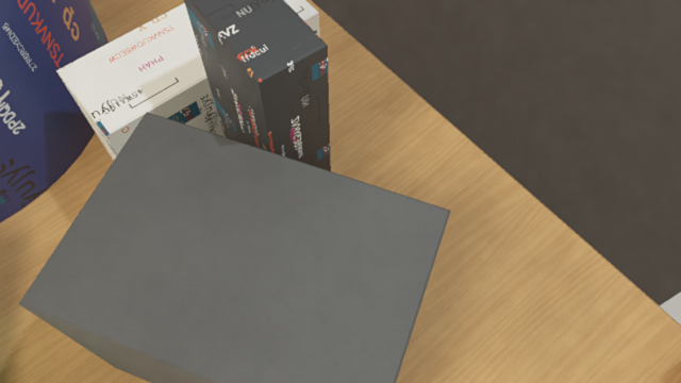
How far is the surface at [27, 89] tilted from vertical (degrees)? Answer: 0
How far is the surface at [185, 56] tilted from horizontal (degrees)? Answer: 0
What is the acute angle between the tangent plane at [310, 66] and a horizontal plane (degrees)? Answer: 90
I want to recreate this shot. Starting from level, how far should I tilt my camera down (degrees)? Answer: 61
